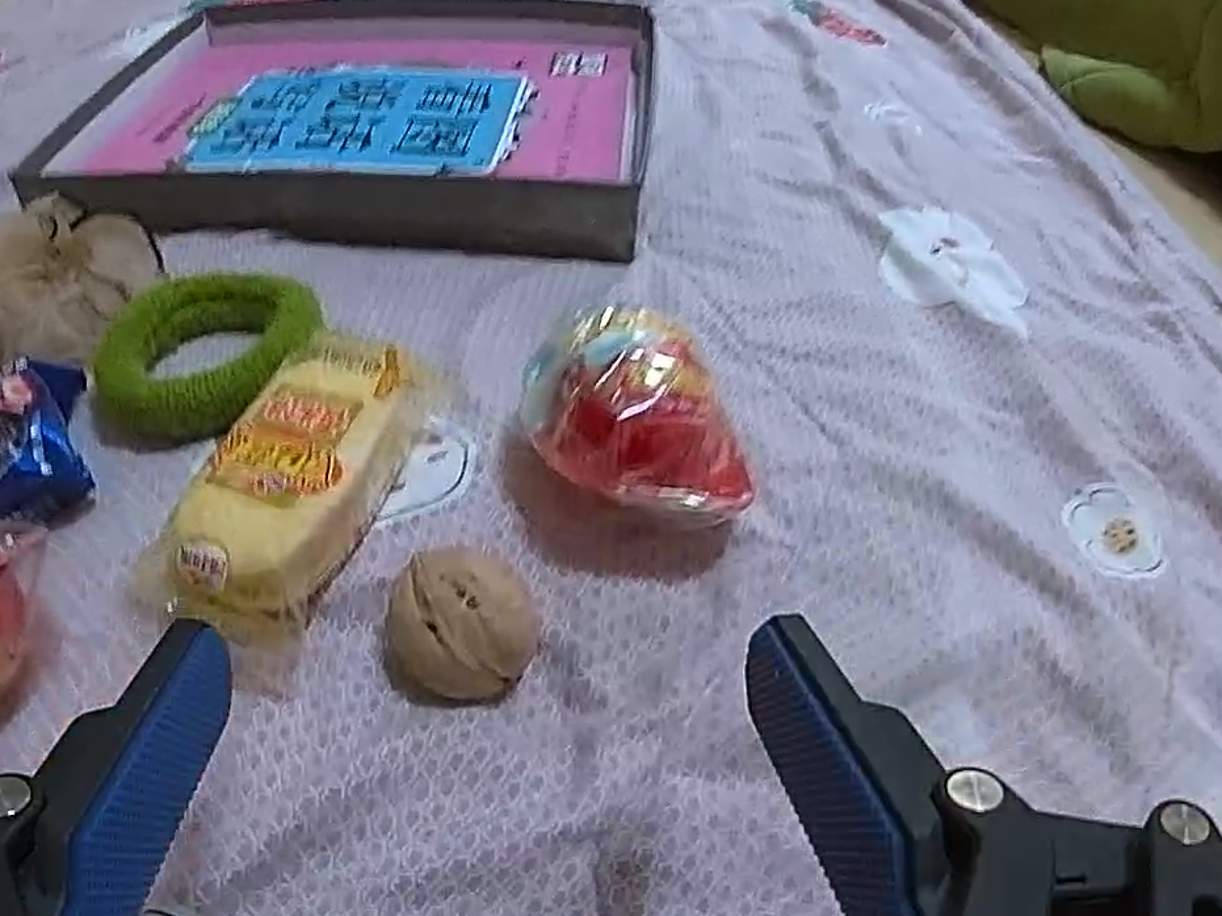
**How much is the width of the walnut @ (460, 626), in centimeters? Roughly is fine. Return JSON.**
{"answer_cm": 3}

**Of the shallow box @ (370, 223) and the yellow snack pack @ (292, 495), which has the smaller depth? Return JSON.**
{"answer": "yellow snack pack"}

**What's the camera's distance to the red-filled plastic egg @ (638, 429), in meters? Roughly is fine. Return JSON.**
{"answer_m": 0.18}

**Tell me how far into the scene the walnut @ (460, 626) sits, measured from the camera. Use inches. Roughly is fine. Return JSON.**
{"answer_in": 7}

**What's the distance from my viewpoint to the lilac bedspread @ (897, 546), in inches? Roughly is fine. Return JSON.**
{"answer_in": 8}

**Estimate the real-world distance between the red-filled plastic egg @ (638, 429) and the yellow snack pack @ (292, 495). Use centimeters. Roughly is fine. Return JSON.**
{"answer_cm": 8}

